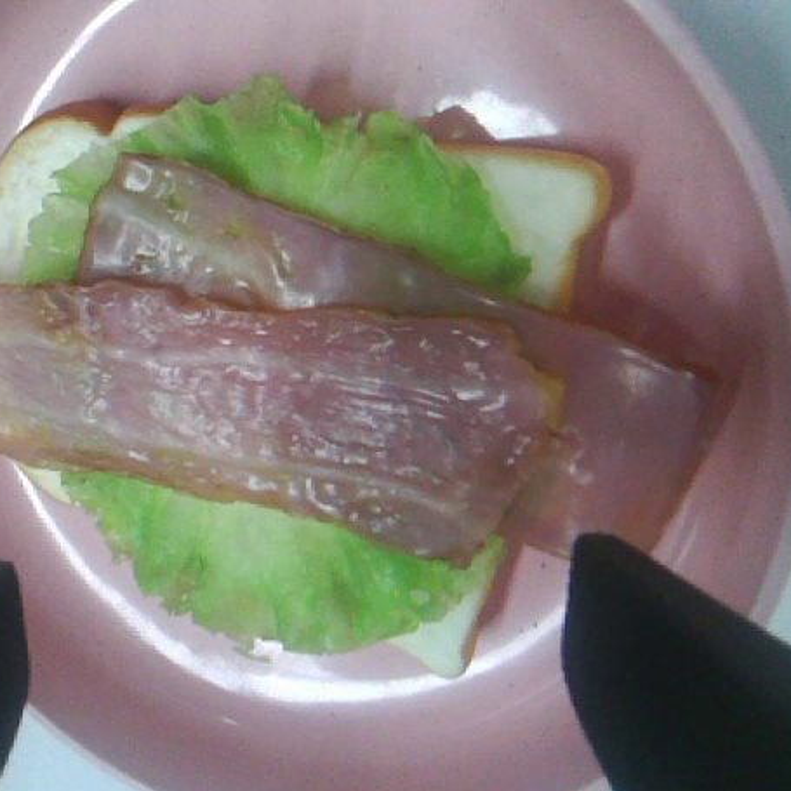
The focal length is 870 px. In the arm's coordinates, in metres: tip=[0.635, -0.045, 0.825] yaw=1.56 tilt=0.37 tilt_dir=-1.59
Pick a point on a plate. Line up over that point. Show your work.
Plate: at (360, 743)
Spot straight below the gripper: (368, 464)
Gap right in the picture ≈ -0.003 m
Gap up in the picture ≈ -0.084 m
Picture right, in the arm's axes = (cos(yaw), sin(yaw)) = (cos(1.56), sin(1.56)) = (0.011, 1.000)
Picture up, in the arm's axes = (-sin(yaw), cos(yaw)) = (-1.000, 0.011)
Move = gap right × picture right + gap up × picture up = -0.003 × (0.011, 1.000) + (-0.084) × (-1.000, 0.011) = (0.084, -0.004) m
Target = tip + move = (0.635, -0.045) + (0.084, -0.004) = (0.719, -0.049) m
Length of the move = √(0.084² + (-0.004)²) = 0.084 m
Lined up before moving (within 0.02 m)? 0.084 ≥ 0.02, so no
